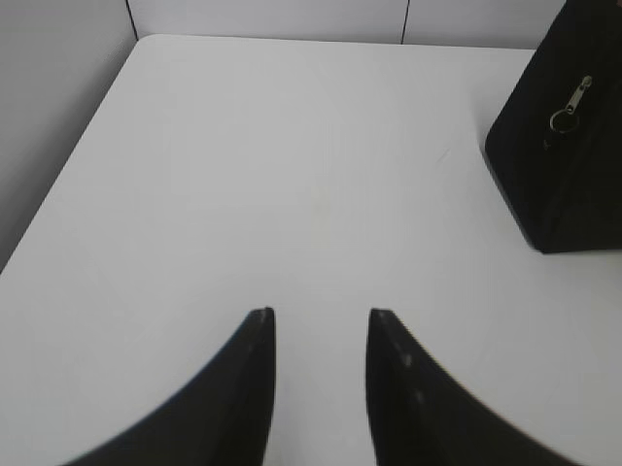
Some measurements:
**Question:** move needed by the fingertips to reach the silver zipper at [573, 102], gripper frame
**Answer:** 205 millimetres right; 20 millimetres up; 291 millimetres forward

